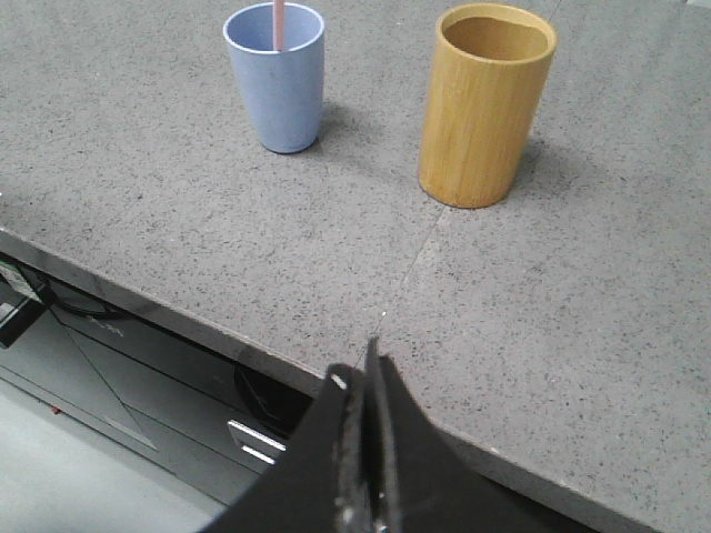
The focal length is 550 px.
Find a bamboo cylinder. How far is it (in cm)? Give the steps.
Location: (494, 49)
Opposite edges: (428, 89), (531, 121)
Size in pixels = √((531 − 428)² + (121 − 89)²) = 108 px
Real size ≈ 7.7 cm
Distance = focal length × real size ÷ size in pixels = 550 × 7.7 ÷ 108 = 39.2 cm
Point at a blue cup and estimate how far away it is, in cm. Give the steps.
Location: (280, 83)
Opposite edges: (237, 77), (322, 77)
Size in pixels = 322 − 237 = 85 px
Real size ≈ 6.8 cm
Distance = focal length × real size ÷ size in pixels = 550 × 6.8 ÷ 85 = 44.0 cm
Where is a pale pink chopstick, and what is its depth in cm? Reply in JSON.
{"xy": [278, 27], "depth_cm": 41.1}
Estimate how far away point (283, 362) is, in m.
0.362
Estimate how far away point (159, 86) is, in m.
0.564
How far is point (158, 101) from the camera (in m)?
0.547
